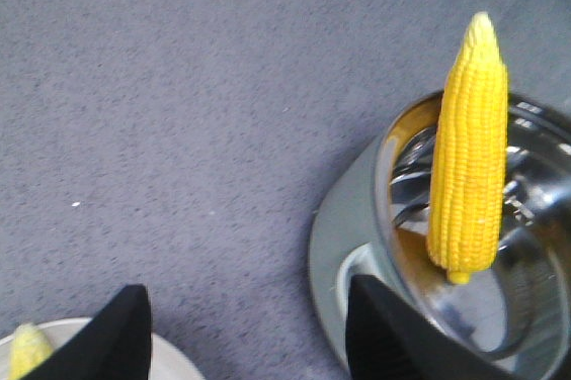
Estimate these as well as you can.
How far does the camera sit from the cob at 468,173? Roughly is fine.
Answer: 13 in
